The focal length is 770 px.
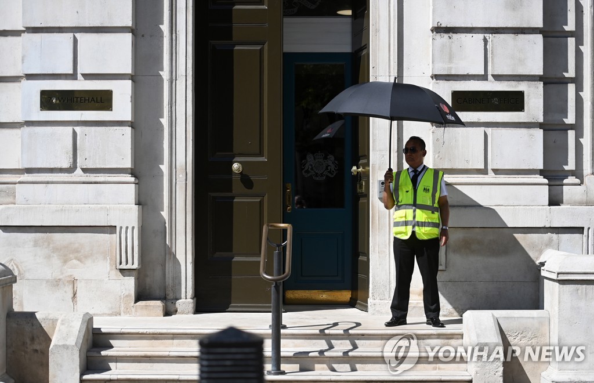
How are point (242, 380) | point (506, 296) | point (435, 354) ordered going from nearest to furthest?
1. point (242, 380)
2. point (435, 354)
3. point (506, 296)

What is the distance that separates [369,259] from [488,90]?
7.73 ft

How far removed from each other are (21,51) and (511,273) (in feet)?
20.0

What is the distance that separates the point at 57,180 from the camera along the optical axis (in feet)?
28.1

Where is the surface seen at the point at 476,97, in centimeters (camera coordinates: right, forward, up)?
(203, 866, 107)

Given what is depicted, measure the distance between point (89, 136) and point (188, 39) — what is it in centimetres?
158

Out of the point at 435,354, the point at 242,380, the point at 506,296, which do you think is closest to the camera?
the point at 242,380

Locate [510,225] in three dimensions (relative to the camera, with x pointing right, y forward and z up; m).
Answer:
(2.39, 8.56, -0.38)

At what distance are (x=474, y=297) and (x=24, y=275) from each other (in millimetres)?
5015

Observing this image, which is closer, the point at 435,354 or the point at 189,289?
the point at 435,354

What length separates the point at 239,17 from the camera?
904 centimetres

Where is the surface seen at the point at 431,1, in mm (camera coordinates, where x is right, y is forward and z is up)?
(1524, 8680, 2155)

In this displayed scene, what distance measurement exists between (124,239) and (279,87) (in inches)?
98.7

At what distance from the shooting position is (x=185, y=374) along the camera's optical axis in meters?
7.02

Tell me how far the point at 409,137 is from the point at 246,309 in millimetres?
2756

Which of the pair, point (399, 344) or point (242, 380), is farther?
point (399, 344)

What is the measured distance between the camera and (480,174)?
8.70 m

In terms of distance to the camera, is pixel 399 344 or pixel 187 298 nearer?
pixel 399 344

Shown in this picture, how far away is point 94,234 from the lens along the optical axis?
8500 mm

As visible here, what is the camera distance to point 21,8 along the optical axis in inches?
344

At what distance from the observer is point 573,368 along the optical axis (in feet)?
23.2

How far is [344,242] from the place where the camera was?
9672 millimetres

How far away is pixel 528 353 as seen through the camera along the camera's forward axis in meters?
7.27
